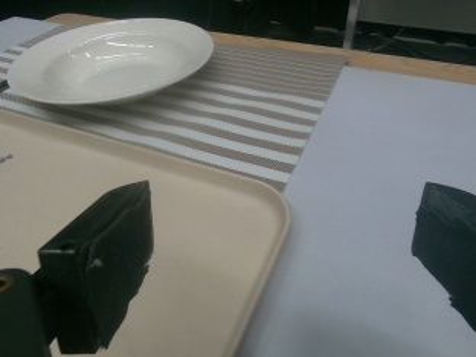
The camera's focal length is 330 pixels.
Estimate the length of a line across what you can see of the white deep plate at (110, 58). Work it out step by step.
Real size ≈ 20.8 cm
Opposite edges: (8, 82), (212, 41)
Apparent size = √((212 − 8)² + (82 − 41)²) = 208 px
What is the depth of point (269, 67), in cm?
39.9
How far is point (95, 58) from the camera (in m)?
0.405
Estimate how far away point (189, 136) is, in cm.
30.2
